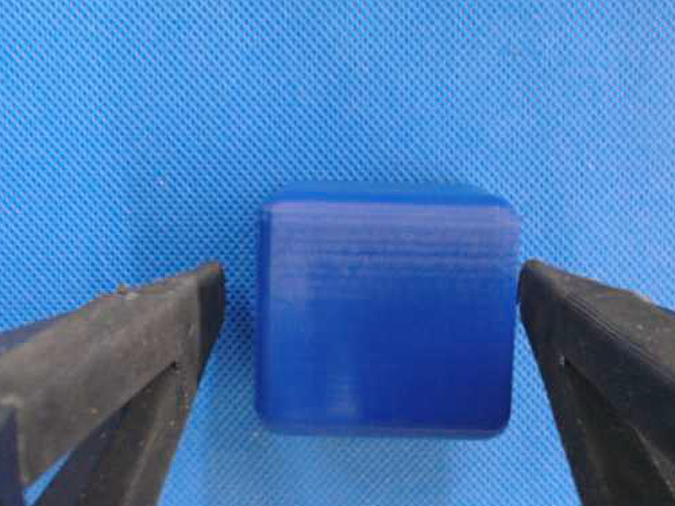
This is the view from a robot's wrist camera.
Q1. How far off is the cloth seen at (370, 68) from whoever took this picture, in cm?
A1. 17.0 centimetres.

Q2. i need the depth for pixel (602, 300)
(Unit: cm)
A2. 13.1 centimetres.

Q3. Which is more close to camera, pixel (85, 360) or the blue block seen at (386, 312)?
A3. Pixel (85, 360).

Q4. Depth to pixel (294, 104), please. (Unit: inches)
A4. 6.8 inches.

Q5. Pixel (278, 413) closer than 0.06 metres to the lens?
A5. No.

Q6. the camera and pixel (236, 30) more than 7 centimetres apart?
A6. Yes.

